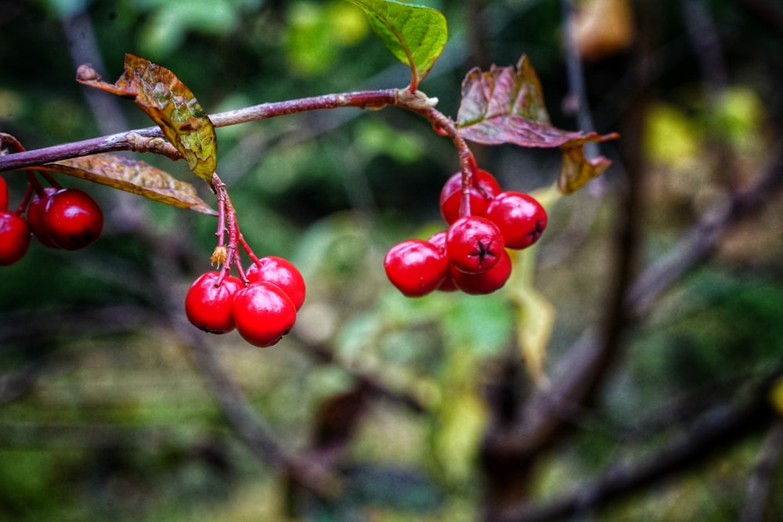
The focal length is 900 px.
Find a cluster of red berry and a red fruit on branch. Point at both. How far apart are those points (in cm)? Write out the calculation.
Cluster of red berry: pixel (468, 239), depth ≈ 12.3 cm
Red fruit on branch: pixel (263, 314), depth ≈ 11.6 cm
Gap in the image plane ≈ 2.9 cm
Depth gap = 12.3 − 11.6 = 0.7 cm
Total distance = √(gap in the image plane² + depth gap²) = √(2.9² + 0.7²) = 3.0 cm
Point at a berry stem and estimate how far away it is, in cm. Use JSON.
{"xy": [230, 232], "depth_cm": 11.5}
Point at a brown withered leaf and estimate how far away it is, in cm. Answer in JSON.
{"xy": [133, 180], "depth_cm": 11.1}
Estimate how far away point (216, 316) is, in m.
0.120
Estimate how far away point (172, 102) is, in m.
0.107
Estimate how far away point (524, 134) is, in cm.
12.5
